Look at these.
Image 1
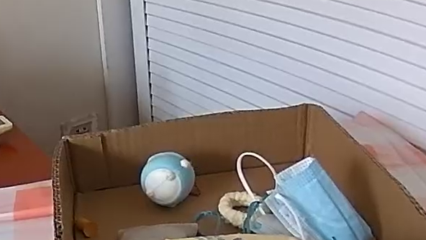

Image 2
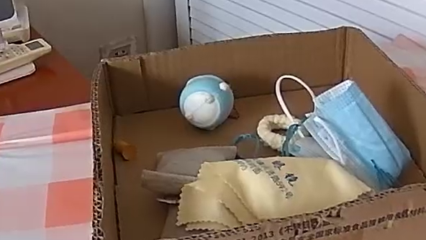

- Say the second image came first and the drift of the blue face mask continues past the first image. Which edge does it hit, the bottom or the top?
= the bottom
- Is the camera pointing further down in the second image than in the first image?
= yes
